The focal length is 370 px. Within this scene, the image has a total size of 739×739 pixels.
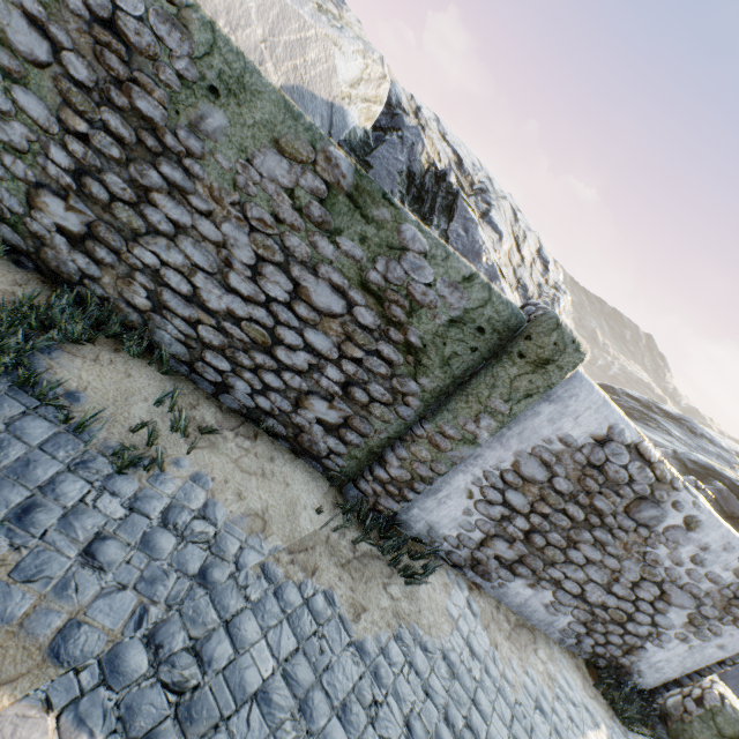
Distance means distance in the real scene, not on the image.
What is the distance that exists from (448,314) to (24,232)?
4.35m

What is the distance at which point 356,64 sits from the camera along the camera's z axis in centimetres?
658

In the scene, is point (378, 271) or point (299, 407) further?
point (299, 407)

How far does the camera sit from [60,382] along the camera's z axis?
10.5ft

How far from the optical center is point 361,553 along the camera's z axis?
420 cm

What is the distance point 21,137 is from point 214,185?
1787 mm

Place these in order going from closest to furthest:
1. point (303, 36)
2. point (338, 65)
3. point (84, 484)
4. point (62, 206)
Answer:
point (84, 484), point (62, 206), point (303, 36), point (338, 65)

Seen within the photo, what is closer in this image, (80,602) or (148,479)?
(80,602)

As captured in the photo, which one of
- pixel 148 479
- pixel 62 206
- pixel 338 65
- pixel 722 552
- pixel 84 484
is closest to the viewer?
pixel 84 484

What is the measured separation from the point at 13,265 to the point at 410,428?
14.7 feet

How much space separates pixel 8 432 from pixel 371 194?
134 inches

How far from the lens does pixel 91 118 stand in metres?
3.28

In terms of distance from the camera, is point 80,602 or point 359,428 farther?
point 359,428

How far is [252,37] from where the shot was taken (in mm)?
5129

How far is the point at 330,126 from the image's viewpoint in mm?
6375

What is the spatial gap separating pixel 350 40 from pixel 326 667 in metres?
8.74

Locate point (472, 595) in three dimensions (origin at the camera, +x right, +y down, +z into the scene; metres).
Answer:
(1.42, 3.10, 5.08)

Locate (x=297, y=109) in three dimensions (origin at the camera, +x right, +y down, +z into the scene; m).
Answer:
(-0.63, -2.26, 3.20)

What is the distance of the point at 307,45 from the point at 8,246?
4.96 meters

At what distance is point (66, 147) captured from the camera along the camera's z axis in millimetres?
3387

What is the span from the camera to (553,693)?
478 centimetres

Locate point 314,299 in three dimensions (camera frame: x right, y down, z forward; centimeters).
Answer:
(-57, -72, 381)

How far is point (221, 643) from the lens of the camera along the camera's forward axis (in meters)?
2.63
